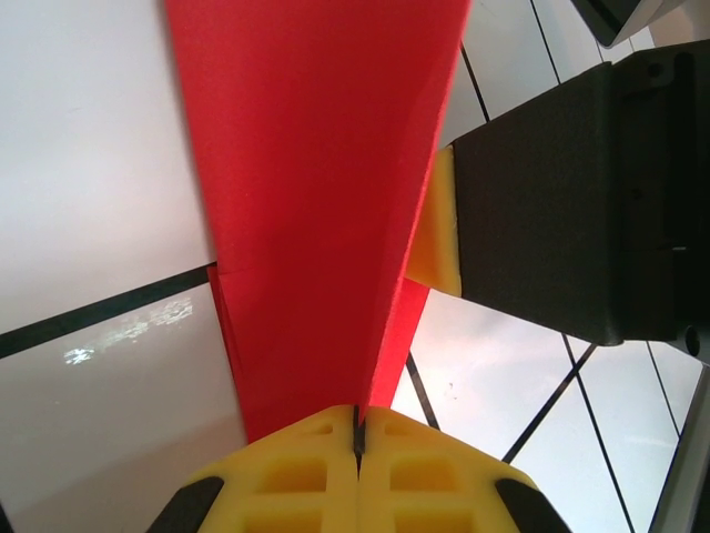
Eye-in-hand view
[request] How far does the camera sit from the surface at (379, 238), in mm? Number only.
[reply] 116
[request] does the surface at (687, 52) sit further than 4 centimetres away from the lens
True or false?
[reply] true
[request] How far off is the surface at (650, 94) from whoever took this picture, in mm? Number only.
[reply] 91
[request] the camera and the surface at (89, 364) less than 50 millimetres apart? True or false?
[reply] false
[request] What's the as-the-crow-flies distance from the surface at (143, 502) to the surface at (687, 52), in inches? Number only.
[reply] 5.5
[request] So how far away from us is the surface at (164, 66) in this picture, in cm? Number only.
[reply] 10.4
